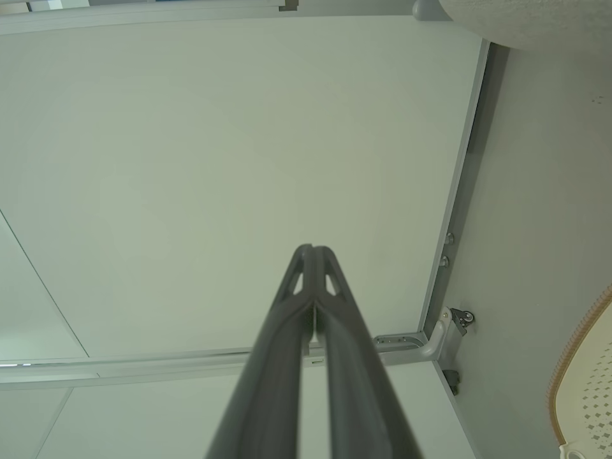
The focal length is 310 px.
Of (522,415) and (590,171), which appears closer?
(590,171)

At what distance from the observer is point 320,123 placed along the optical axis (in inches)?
28.05

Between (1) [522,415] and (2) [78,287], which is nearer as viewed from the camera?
(1) [522,415]

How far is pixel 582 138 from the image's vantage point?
1.690ft

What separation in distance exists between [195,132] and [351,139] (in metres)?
0.359

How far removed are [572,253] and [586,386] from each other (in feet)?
0.794

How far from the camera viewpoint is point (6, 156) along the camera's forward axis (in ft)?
2.266

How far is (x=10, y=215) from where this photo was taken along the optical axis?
0.764m

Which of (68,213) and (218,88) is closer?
(218,88)

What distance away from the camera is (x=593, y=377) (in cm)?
40.6

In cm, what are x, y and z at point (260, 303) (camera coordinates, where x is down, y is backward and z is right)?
(23.1, -97.5, -14.3)

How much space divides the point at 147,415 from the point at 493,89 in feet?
4.062

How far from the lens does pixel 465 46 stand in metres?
0.645

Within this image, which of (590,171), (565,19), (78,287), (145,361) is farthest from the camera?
(145,361)

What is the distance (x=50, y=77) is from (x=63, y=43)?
0.076 m

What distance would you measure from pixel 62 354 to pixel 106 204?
646 millimetres

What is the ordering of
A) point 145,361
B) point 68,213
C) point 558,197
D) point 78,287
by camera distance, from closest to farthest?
point 558,197 < point 68,213 < point 78,287 < point 145,361

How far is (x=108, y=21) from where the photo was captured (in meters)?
0.585

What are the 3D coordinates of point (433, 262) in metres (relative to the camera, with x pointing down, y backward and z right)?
(0.099, -0.940, 0.383)

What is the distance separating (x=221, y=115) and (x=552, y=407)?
77.5 centimetres

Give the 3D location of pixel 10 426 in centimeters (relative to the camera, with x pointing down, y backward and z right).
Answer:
(56.2, -83.8, -84.3)

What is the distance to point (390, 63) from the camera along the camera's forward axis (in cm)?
65.6

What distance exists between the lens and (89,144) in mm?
696
